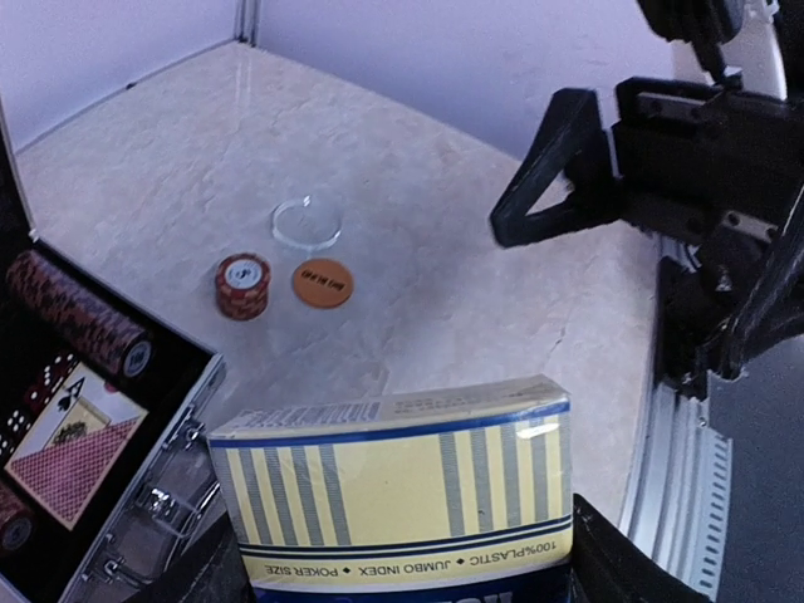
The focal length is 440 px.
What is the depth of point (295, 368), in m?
0.31
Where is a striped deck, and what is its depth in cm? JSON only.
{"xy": [396, 483], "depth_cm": 7.1}
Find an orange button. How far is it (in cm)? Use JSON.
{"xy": [323, 283], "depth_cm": 35.3}
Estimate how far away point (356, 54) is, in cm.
62.6
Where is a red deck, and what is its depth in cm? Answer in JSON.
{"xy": [76, 464], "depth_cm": 20.0}
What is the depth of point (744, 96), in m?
0.12
